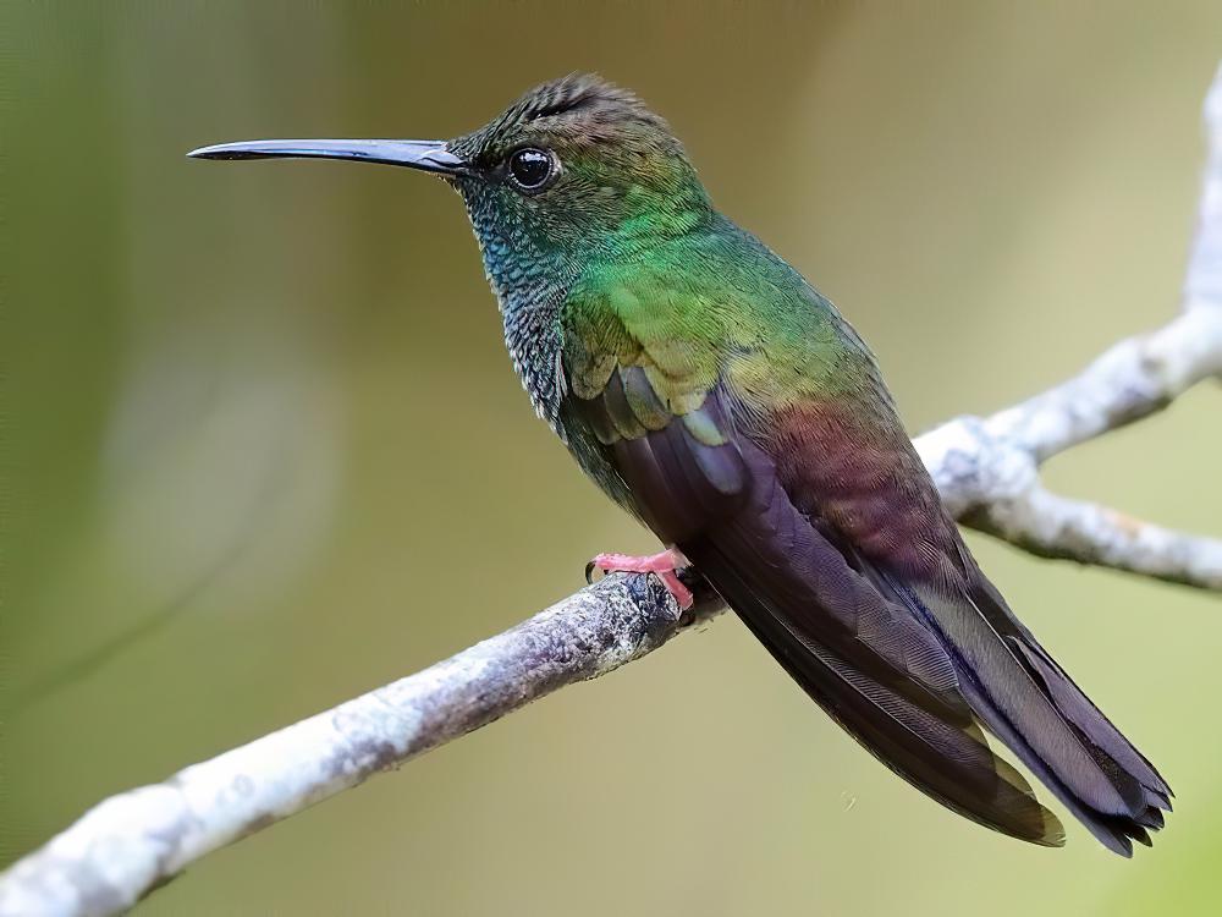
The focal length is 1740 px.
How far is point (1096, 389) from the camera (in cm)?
20.9
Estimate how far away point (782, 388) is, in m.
0.173
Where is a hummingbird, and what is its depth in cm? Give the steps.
Pixel: (761, 456)
Edges: (475, 133), (1121, 852)
Apparent span = √((1121 - 475)² + (852 - 133)²) = 967 px
Actual span ≈ 9.5 cm
Depth = focal length · actual span / apparent span = 1740 · 9.5 / 967 = 17.1 cm
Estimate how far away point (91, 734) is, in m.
0.239
